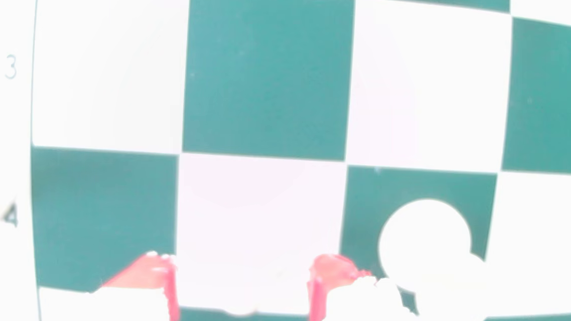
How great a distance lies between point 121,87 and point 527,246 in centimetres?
10.7

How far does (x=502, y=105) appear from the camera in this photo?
0.140 metres

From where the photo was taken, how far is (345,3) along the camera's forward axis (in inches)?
5.36

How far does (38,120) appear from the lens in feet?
0.462

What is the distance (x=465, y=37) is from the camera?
13.7cm

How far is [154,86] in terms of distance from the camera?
5.49 inches

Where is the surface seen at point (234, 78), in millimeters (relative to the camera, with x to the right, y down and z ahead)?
(-11, -18, 139)

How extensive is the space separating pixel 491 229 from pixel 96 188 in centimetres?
9.6

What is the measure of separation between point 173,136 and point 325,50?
0.040 meters

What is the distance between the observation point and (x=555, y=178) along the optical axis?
5.62 inches

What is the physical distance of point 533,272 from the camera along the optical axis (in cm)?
14.7

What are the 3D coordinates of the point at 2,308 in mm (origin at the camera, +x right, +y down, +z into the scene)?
(-76, 41, 149)

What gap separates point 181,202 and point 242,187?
0.58 inches

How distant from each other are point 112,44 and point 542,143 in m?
0.106

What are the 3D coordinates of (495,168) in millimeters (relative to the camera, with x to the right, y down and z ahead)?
(51, 2, 143)

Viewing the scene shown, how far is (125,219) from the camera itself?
0.145 meters

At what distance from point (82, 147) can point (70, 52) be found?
2.3 cm

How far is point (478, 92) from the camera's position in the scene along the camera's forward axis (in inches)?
5.49
